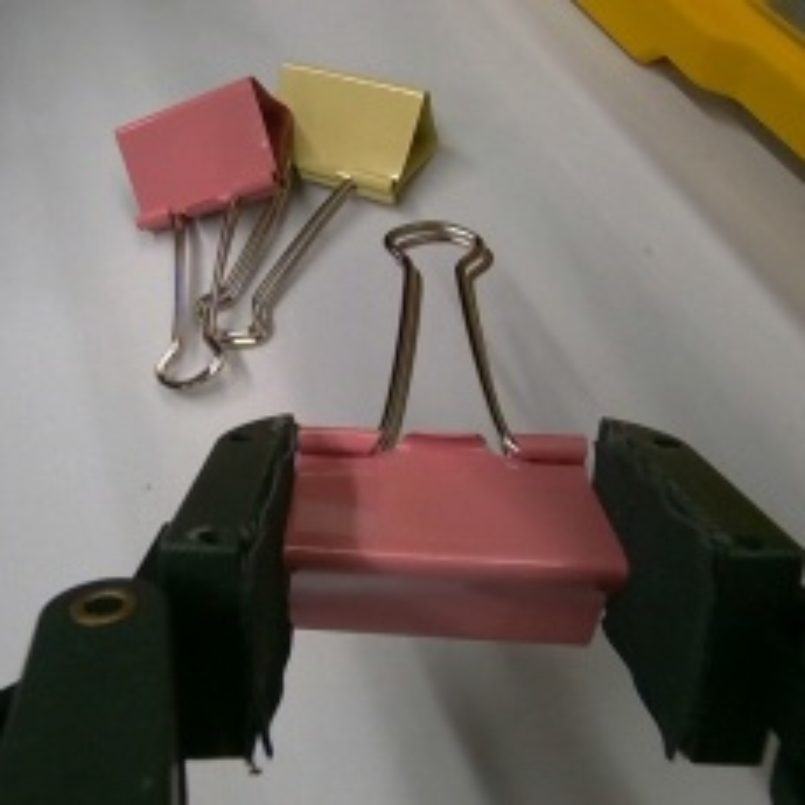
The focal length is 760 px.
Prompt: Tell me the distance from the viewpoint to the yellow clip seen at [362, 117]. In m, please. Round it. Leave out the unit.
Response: 0.18

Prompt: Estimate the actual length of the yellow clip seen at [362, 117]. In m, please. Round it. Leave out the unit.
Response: 0.04

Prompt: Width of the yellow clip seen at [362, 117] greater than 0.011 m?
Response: Yes

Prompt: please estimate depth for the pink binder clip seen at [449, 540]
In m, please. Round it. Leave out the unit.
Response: 0.08

